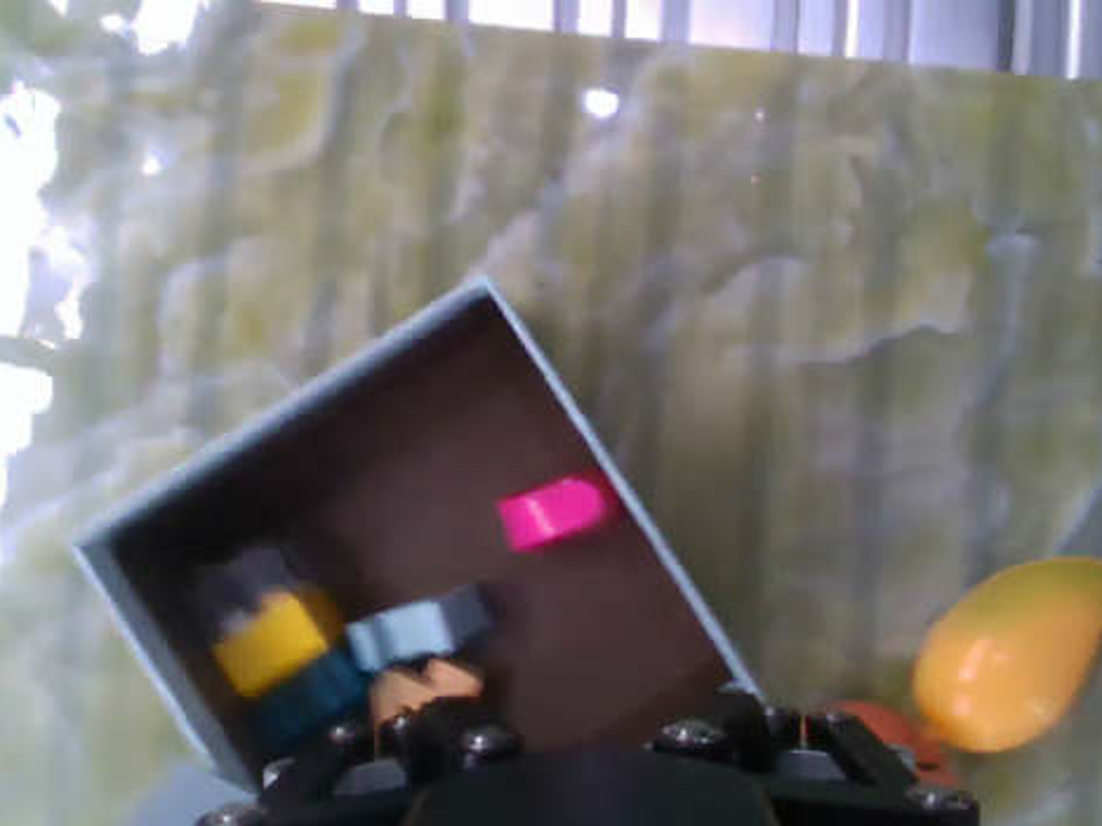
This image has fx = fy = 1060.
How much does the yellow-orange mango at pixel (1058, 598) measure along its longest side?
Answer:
Maybe 68 millimetres.
